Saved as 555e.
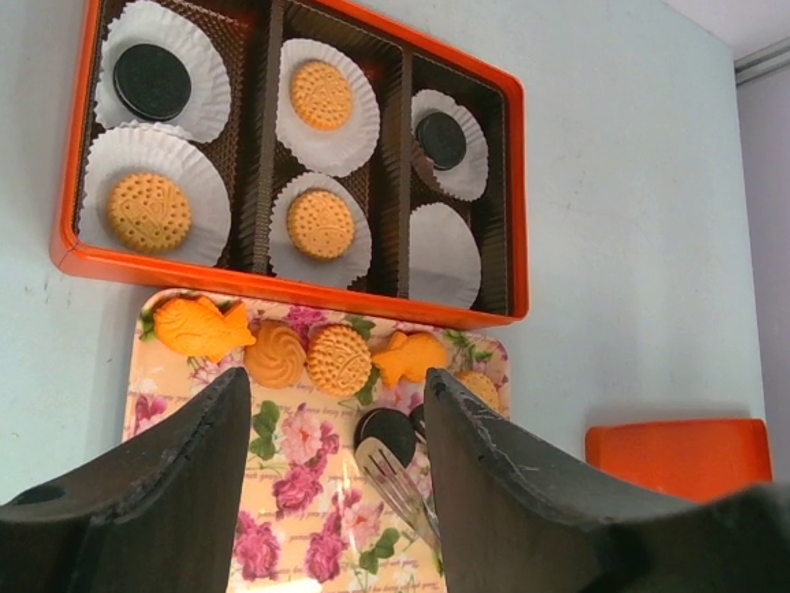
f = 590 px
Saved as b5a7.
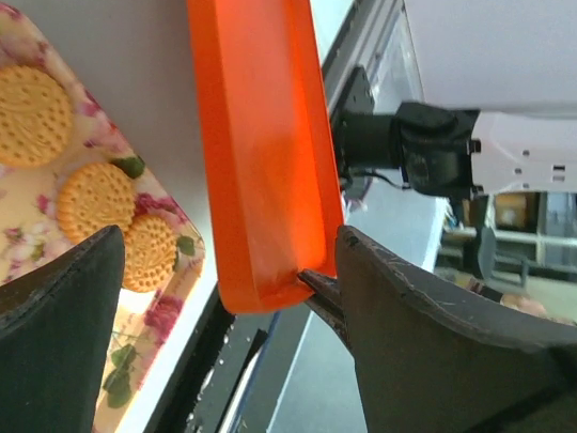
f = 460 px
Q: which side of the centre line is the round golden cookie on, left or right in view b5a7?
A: Left.
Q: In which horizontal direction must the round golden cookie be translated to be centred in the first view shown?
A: Right.
